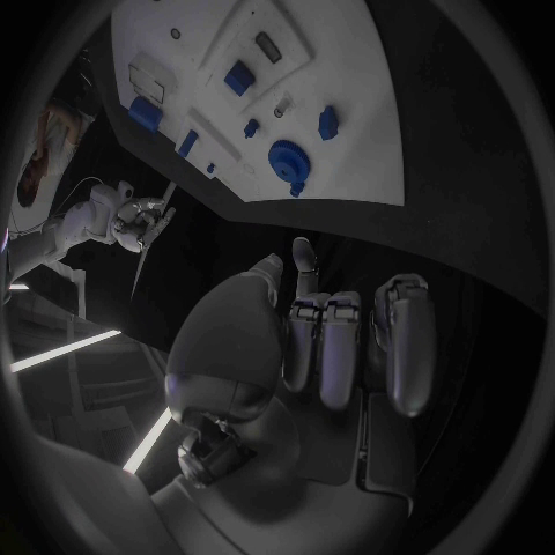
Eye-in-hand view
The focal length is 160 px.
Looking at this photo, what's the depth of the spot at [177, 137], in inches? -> 9.0 inches
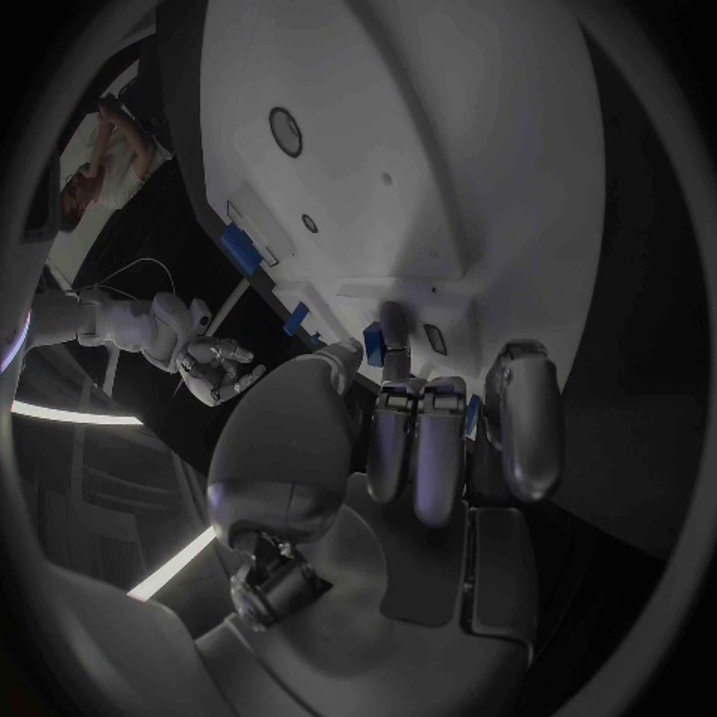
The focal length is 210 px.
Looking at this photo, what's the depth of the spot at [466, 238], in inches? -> 2.7 inches
